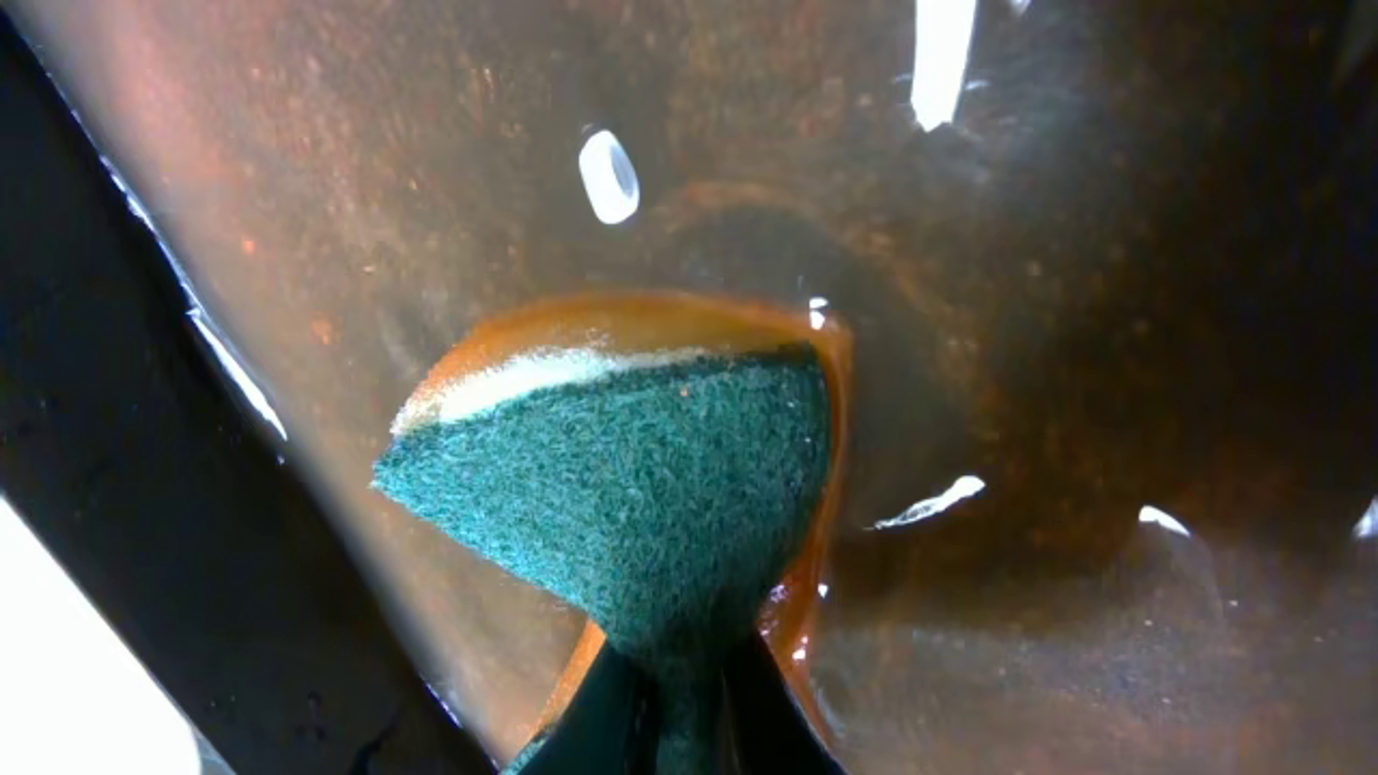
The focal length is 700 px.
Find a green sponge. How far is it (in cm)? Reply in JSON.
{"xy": [629, 483], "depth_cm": 7.7}
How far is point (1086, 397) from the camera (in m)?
0.069
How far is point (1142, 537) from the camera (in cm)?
7.3
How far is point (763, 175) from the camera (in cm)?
7.3
